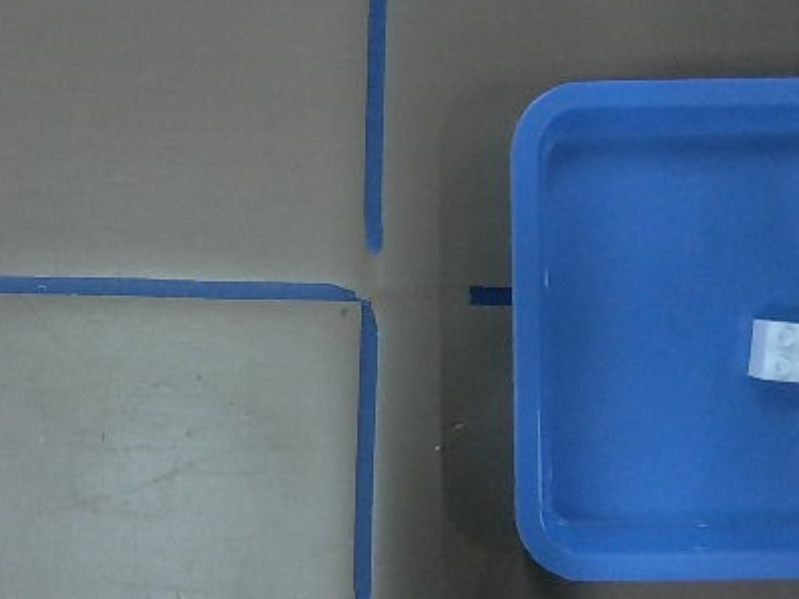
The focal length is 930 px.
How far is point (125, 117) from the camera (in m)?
0.535
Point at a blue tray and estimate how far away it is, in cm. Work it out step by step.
Pixel: (691, 208)
Opposite edges: (737, 82), (744, 578)
Apparent size = √((744 − 737)² + (578 − 82)²) = 496 px
True size ≈ 26.5 cm
Depth = focal length × true size / apparent size = 930 × 26.5 / 496 = 49.7 cm
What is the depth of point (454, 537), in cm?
53.7
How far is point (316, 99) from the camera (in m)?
0.532
